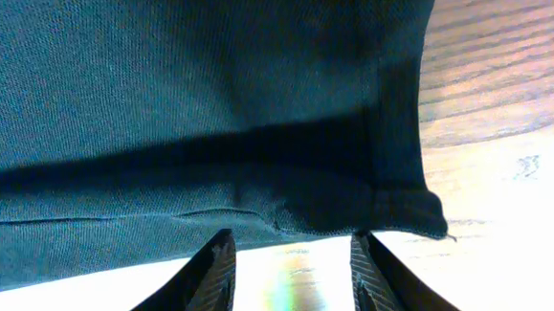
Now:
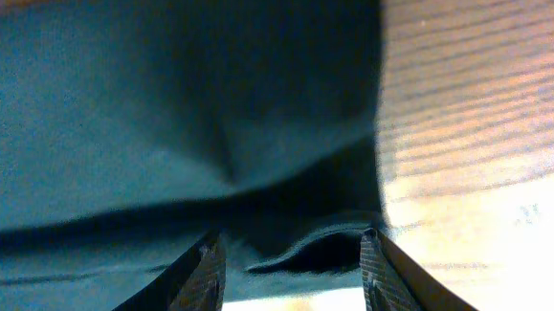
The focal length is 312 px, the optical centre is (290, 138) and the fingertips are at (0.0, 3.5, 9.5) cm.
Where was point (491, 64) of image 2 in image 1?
out of view
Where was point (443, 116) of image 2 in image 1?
[447, 57]
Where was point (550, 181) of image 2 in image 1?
out of view
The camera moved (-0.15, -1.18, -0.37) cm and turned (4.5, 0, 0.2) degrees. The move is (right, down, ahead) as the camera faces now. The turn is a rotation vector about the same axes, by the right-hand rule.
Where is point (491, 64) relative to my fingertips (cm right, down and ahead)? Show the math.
In image 1: out of view, so can't triangulate
Depth ≈ 10.3 cm
Right of the camera = (x − centre x) × depth / focal length = (491 − 290) × 10.3 / 312 = 6.6 cm
Down from the camera = (y − centre y) × depth / focal length = (64 − 138) × 10.3 / 312 = -2.4 cm
Offset = (right, down, depth) − fingertips = (6.6, -2.4, 10.3) − (0.0, 3.5, 9.5) = (6.6, -5.9, 0.8) cm
Is that point where the fingertips would close? no
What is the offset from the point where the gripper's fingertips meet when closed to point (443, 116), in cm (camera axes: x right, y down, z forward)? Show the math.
In image 1: (447, 57)
Lens distortion: small
Without the rotation = (447, 57) rotated by (-4.5, 0, -0.2) degrees = (444, 82)
Parallax in y = 82 − 116 = -34 px
Pixels from centre = 82 − 138 = -56 px
Depth = (focal length × move down − pixels from centre × move ahead) / parallax = (312 × (-1.18) − (-56) × (-0.37)) / (-34) = (-368.16 − 20.72) / (-34) = -388.88 / (-34) = 11.4 cm
Right of the camera = (x − centre x) × depth / focal length = (443 − 290) × 11.4 / 312 = 5.6 cm
Down from the camera = (y − centre y) × depth / focal length = (116 − 138) × 11.4 / 312 = -0.8 cm
Offset = (right, down, depth) − fingertips = (5.6, -0.8, 11.4) − (0.0, 3.5, 9.5) = (5.6, -4.3, 1.9) cm
Is that point where the fingertips would close? no
